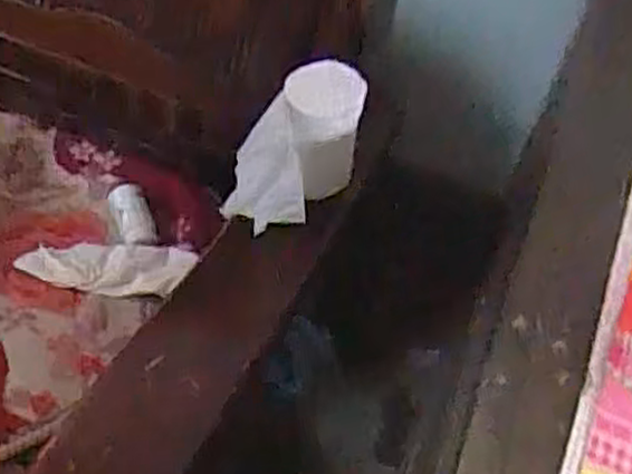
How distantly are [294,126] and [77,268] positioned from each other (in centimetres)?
41.2

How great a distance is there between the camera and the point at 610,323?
64.5 cm

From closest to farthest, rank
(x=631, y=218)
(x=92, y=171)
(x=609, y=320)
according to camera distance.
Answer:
(x=609, y=320), (x=631, y=218), (x=92, y=171)

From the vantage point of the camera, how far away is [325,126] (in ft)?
2.621

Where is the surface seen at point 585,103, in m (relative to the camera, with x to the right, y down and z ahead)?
(0.260, -0.129, 0.837)

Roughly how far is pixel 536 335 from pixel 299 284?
0.291 metres

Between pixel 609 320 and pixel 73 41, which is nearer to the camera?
pixel 609 320

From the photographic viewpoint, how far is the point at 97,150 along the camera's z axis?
1185mm

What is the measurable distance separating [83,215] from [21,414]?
304 millimetres

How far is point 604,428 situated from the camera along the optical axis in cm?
59.1

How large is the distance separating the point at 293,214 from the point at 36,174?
1.652 feet

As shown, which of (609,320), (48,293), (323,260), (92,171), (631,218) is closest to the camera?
(609,320)

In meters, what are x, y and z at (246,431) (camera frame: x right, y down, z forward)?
(-0.056, 0.155, 0.668)

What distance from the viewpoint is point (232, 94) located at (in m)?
1.140

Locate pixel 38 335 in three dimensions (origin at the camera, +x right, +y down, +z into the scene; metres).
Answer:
(-0.337, 0.119, 1.005)

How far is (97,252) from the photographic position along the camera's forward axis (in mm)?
1087

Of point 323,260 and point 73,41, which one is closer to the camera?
point 323,260

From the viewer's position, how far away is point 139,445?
653 millimetres

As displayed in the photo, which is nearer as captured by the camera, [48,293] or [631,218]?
[631,218]

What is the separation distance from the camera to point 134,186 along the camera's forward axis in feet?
3.708

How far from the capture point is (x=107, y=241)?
1.101 meters

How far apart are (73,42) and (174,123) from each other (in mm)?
179

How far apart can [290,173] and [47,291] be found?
0.413 meters
